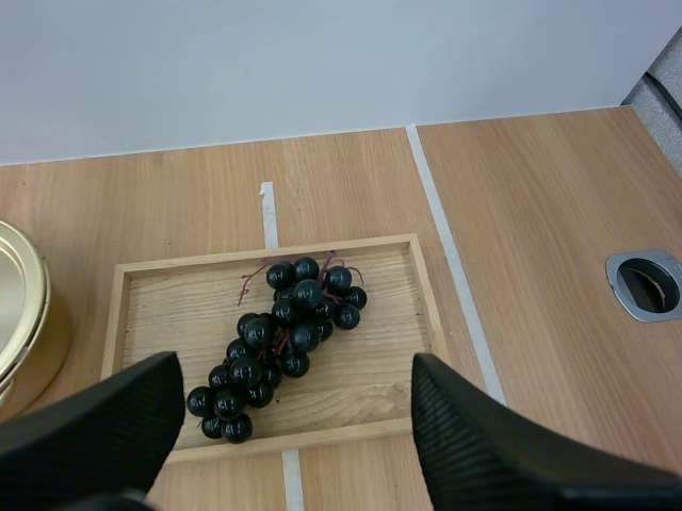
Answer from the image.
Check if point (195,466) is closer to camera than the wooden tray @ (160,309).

Yep.

